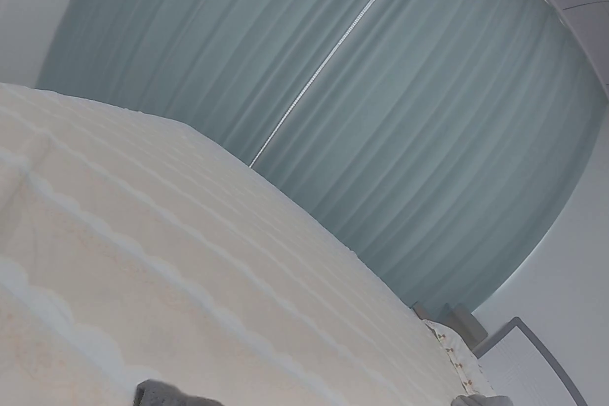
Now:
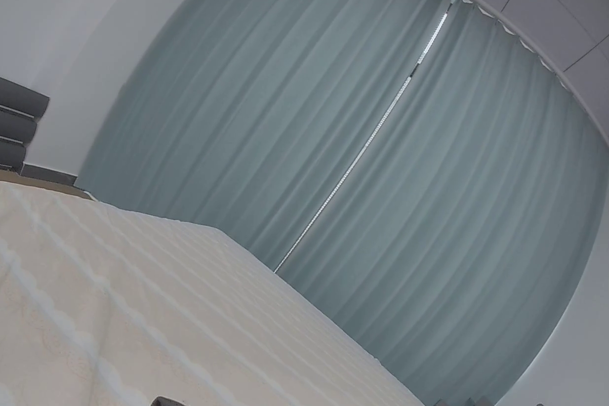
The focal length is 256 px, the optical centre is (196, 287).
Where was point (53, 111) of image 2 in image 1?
[0, 32]
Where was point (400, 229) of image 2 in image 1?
[379, 126]
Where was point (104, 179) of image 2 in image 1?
[64, 92]
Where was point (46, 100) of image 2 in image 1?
out of view
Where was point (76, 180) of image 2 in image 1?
hidden
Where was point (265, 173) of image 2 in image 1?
[234, 66]
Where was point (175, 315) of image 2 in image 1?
[120, 160]
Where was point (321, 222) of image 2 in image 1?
[296, 116]
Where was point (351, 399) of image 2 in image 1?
[318, 263]
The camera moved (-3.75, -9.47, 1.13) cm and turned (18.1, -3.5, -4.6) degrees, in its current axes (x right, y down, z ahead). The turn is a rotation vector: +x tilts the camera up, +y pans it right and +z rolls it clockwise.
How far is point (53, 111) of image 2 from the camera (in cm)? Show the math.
In image 1: (0, 32)
Lens distortion: too large to triangulate
Depth ≈ 134.9 cm
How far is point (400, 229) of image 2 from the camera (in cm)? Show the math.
In image 1: (379, 126)
Lens distortion: too large to triangulate
Depth ≈ 106.6 cm
